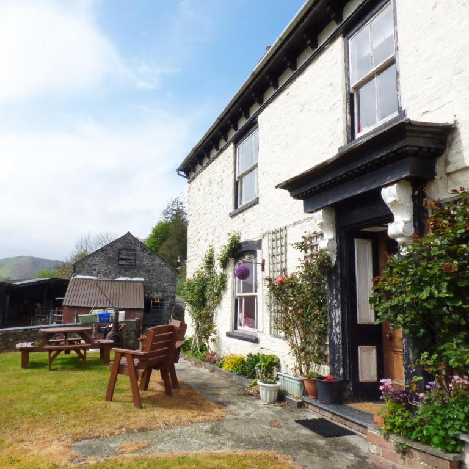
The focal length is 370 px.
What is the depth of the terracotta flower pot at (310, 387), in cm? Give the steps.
Edges: (309, 377), (311, 398)
Actual size ≈ 29.6 cm
Size in the image = √((311 − 309)² + (398 − 377)²) = 21 px
Depth = focal length × actual size / size in the image = 370 × 29.6 / 21 = 521.5 cm
